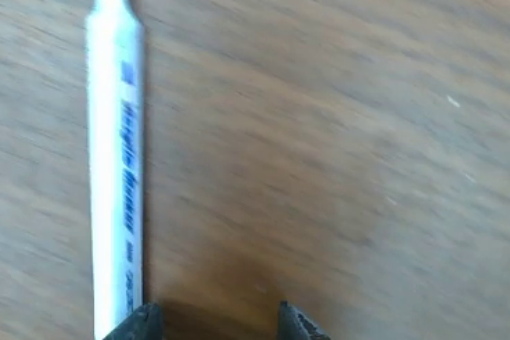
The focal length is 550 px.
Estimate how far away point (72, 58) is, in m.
0.141
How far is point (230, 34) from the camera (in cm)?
13.7
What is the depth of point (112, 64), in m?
0.135
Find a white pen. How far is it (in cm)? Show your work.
Pixel: (114, 25)
Endpoints: (89, 136), (142, 136)
Span in pixels = 142 - 89 = 53 px
True span ~ 1.3 cm
Depth = focal length * true span / span in pixels = 550 * 1.3 / 53 = 13.5 cm
